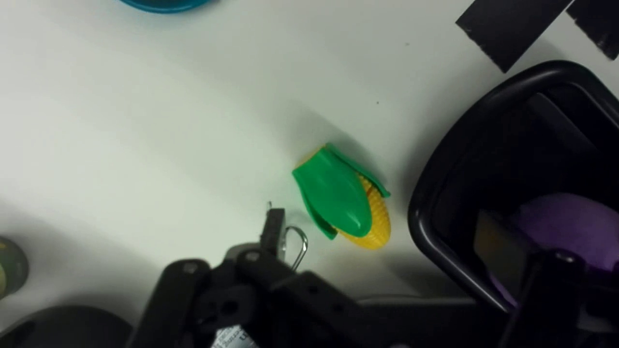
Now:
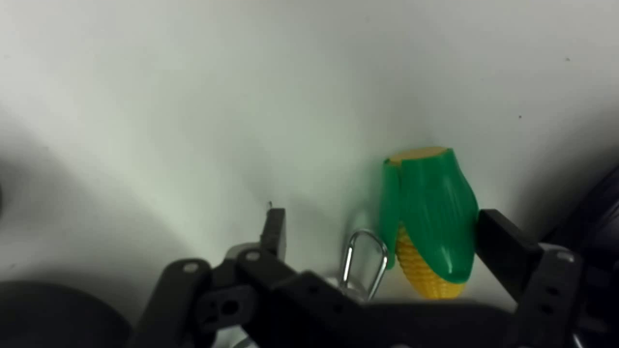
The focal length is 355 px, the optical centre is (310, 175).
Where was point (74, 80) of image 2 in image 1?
[44, 170]
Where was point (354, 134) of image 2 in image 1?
[253, 152]
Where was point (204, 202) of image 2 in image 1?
[157, 230]
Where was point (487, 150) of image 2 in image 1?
[368, 133]
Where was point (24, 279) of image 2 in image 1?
[57, 308]
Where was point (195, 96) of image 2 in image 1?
[126, 157]
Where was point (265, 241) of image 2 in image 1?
on the gripper
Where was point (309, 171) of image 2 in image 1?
[227, 189]
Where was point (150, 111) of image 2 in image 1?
[100, 177]
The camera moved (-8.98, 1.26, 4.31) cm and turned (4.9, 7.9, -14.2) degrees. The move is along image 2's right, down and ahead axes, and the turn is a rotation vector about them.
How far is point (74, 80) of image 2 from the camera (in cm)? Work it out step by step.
Same point in image 1: (44, 170)
Lens distortion: small
Without the rotation = (44, 170) rotated by (-4.9, -7.9, 14.2) degrees = (-32, 122)
Disparity in x = -32 - 74 = -106 px
Pixels from centre = -32 - 310 = -342 px
Depth = (focal length * move right - pixels from centre * move ahead) / disparity = (355 * (-8.98) - (-342) * 4.31) / (-106) = (-3187.9 - (-1474.02)) / (-106) = -1713.88 / (-106) = 16.2 cm
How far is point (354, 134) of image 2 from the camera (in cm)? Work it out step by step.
Same point in image 1: (253, 152)
Lens distortion: small
Without the rotation = (253, 152) rotated by (-4.9, -7.9, 14.2) degrees = (206, 162)
Disparity in x = 206 - 354 = -148 px
Pixels from centre = 206 - 310 = -104 px
Depth = (focal length * move right - pixels from centre * move ahead) / disparity = (355 * (-8.98) - (-104) * 4.31) / (-148) = (-3187.9 - (-448.24)) / (-148) = -2739.66 / (-148) = 18.5 cm
